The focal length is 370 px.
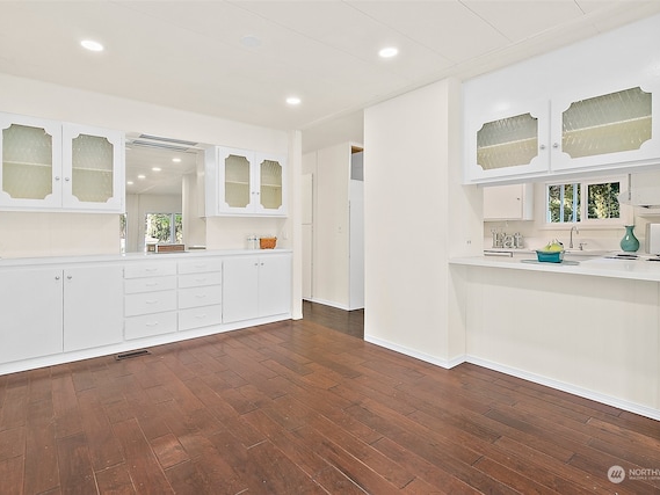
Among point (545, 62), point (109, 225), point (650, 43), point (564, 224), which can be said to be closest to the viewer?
point (650, 43)

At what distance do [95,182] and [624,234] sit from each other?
631cm

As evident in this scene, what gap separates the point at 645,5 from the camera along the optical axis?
2.22 m

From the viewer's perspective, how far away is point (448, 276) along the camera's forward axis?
3229 mm

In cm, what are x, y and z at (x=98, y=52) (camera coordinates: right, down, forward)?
(-172, -145, 271)

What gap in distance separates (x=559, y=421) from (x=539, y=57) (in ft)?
8.46

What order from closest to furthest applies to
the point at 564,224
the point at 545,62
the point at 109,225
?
the point at 545,62
the point at 109,225
the point at 564,224

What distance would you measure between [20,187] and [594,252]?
651 centimetres

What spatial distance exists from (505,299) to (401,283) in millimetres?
921

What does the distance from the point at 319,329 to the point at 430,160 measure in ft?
7.72

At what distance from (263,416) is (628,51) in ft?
10.9

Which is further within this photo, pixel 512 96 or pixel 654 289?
pixel 512 96

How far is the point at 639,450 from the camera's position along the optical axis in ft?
6.66

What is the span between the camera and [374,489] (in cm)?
171

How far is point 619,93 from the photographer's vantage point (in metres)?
2.45

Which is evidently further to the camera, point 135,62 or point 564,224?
point 564,224

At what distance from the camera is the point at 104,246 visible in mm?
3813

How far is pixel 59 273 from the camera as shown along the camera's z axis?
321 centimetres

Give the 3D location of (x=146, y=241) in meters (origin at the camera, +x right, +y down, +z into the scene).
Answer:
(-2.33, -0.07, 4.66)

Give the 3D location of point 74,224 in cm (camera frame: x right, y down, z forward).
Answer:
(-255, -23, 364)

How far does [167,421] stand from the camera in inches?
91.2

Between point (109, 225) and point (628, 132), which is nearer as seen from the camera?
point (628, 132)

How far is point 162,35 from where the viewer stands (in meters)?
2.48
